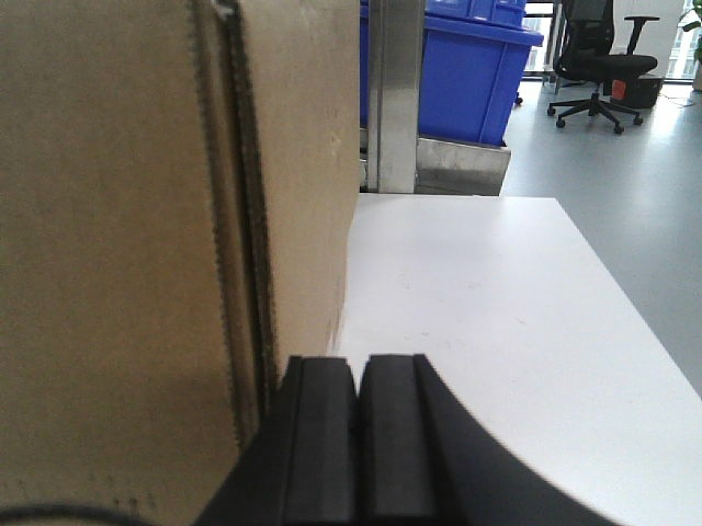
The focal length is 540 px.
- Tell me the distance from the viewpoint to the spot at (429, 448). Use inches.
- 3.1 inches.
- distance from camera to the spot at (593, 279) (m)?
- 0.505 meters.
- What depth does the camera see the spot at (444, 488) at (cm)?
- 6.9 centimeters.
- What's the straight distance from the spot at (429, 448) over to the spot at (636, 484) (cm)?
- 29.0 centimeters.
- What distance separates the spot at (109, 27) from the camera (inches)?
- 4.1 inches.
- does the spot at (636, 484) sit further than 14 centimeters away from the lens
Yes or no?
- Yes.
